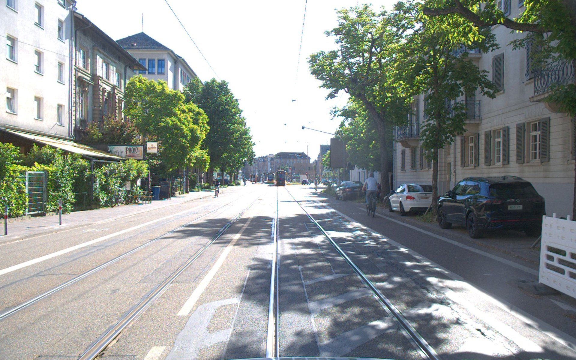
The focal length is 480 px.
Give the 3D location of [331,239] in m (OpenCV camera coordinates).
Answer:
(1.03, 1.56, 12.75)

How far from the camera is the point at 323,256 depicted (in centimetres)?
976

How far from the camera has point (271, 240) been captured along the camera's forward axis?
40.4 feet

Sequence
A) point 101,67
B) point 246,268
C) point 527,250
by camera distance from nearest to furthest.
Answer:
point 246,268 → point 527,250 → point 101,67

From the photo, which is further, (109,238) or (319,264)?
(109,238)

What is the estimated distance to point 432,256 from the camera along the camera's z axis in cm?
995

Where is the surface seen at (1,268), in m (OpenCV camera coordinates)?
(-5.11, 1.53, 8.50)

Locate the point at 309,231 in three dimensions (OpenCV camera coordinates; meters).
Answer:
(0.50, 1.54, 14.40)

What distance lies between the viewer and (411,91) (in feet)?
67.9

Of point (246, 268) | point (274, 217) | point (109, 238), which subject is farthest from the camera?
point (274, 217)

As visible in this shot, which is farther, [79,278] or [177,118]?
[177,118]

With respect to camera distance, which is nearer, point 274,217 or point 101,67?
point 274,217

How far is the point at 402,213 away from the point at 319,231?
7728 mm

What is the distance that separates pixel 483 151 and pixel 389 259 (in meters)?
17.9

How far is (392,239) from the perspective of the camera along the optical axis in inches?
505

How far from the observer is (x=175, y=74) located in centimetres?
7594

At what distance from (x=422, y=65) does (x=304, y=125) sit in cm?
2881

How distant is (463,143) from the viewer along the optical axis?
2752cm

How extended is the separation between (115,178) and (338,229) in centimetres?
1739

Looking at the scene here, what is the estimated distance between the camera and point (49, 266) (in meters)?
8.68

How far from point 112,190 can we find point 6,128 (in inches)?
252

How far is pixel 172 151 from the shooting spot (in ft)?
136

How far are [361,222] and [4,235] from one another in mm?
11475
